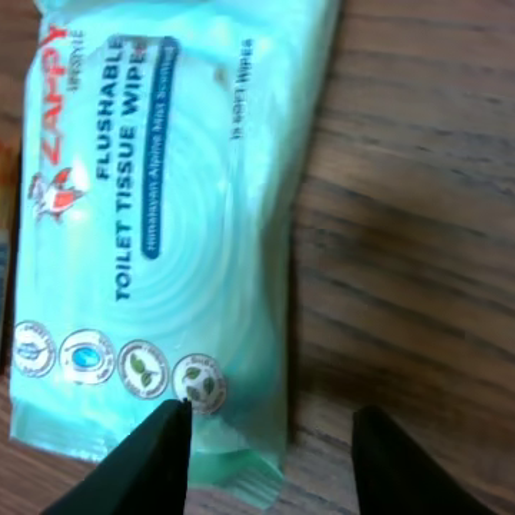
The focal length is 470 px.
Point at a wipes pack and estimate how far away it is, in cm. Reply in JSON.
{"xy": [165, 215], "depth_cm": 10.4}
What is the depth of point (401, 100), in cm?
11.4
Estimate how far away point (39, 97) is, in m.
0.109
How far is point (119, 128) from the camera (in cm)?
10.4
